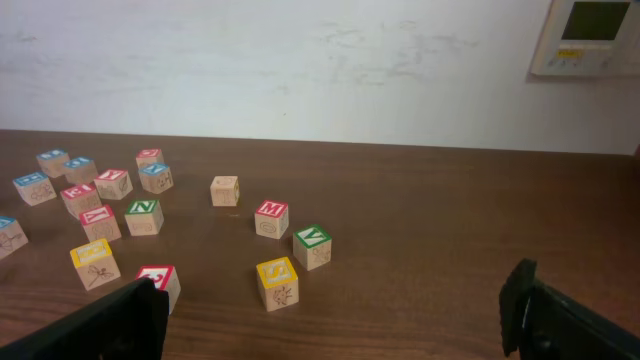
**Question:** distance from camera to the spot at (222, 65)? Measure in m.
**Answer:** Approximately 0.565 m.

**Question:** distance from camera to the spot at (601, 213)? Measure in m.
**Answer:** Approximately 0.439 m.

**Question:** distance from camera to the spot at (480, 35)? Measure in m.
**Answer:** Approximately 0.518 m.

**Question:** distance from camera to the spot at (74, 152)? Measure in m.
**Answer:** Approximately 0.566 m.

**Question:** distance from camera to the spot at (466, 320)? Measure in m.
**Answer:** Approximately 0.286 m.

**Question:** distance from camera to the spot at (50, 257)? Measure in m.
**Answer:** Approximately 0.341 m.

